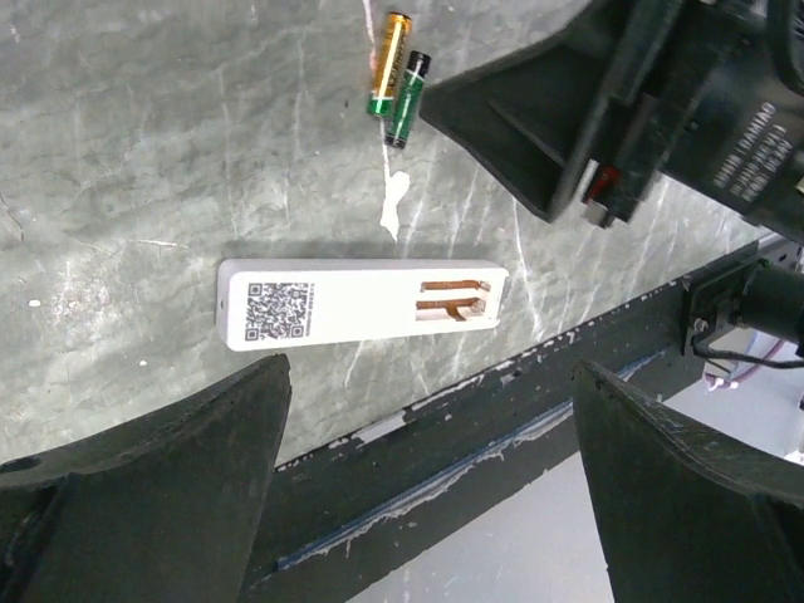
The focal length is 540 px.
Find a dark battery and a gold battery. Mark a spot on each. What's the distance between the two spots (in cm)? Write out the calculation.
Dark battery: pixel (413, 81), depth ≈ 24.4 cm
Gold battery: pixel (398, 24), depth ≈ 23.0 cm
Gap in the image plane ≈ 1.9 cm
Depth gap = 24.4 − 23.0 = 1.4 cm
Straight-line distance = √(gap in the image plane² + depth gap²) = √(1.9² + 1.4²) = 2.4 cm
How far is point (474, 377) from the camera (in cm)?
34.5
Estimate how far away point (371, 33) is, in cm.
23.3
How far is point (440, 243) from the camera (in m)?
0.293
